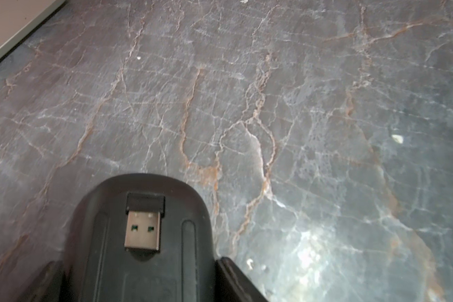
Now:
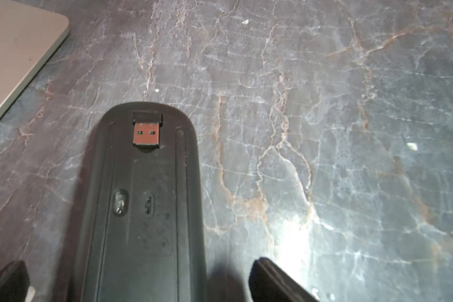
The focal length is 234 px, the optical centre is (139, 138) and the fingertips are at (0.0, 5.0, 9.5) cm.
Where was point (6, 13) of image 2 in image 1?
out of view
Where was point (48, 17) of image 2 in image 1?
out of view
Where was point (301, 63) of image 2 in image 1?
[293, 45]
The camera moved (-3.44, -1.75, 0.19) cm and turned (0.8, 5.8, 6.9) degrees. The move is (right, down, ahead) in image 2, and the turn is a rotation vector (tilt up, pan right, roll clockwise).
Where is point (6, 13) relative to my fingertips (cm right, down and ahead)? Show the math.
Match in image 1: out of view, so can't triangulate
Depth ≈ 18.6 cm
Right of the camera ≈ -10.6 cm
Down from the camera ≈ -9.3 cm
Offset = (right, down, depth) − fingertips = (-10.6, -9.3, 18.6) − (0.0, 5.0, 9.5) = (-10.6, -14.3, 9.1) cm
Between the fingers? no
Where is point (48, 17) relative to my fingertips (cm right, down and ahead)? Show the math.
Match in image 1: out of view, so can't triangulate
Depth ≈ 18.1 cm
Right of the camera ≈ -7.0 cm
Down from the camera ≈ -8.8 cm
Offset = (right, down, depth) − fingertips = (-7.0, -8.8, 18.1) − (0.0, 5.0, 9.5) = (-7.0, -13.8, 8.6) cm
Between the fingers? no
